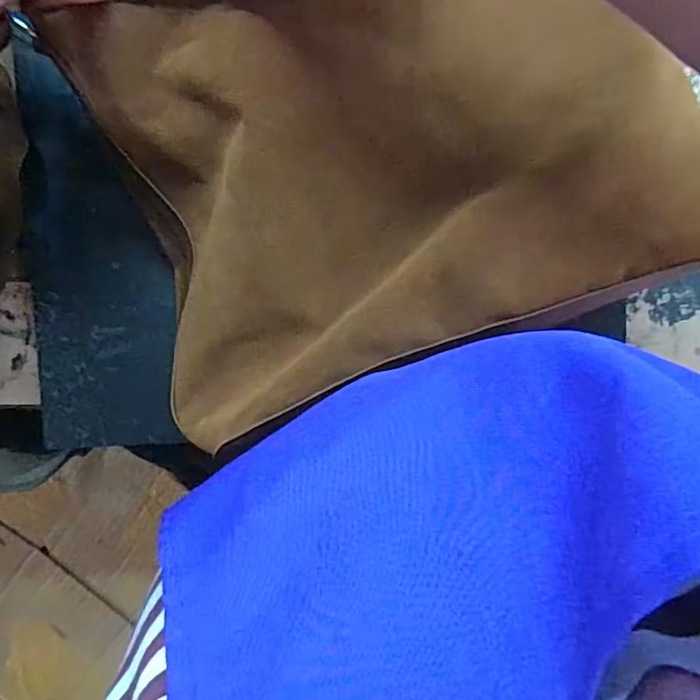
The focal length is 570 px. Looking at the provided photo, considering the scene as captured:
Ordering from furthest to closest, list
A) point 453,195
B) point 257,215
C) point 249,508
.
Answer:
1. point 453,195
2. point 257,215
3. point 249,508

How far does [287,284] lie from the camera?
30.9 cm

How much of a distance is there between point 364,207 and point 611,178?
134 mm

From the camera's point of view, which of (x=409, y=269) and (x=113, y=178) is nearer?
(x=409, y=269)

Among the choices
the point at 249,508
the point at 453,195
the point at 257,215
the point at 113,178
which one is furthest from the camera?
the point at 113,178

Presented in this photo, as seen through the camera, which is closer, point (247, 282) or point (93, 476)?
point (247, 282)

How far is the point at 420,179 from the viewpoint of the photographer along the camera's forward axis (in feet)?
1.061

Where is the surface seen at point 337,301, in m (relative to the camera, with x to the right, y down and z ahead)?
(-0.007, -0.029, 0.320)

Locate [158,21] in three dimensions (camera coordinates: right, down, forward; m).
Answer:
(-0.092, -0.158, 0.262)

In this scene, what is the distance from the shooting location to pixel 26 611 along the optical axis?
0.681 metres

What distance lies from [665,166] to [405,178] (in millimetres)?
141

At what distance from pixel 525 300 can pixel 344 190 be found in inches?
4.51

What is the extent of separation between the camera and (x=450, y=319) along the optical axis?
0.292 metres

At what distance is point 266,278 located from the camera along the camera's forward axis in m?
0.306

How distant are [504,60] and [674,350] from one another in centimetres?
24.6

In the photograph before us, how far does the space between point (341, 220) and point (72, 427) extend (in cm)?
24.0

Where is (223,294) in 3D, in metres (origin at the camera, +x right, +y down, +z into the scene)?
(-0.070, -0.032, 0.311)

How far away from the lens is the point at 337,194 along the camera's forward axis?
30.9 centimetres

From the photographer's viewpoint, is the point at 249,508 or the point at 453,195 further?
the point at 453,195

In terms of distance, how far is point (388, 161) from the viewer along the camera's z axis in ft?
1.041

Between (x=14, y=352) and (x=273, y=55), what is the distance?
0.974 feet

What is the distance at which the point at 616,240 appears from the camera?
302mm

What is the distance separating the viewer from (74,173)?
0.370 metres
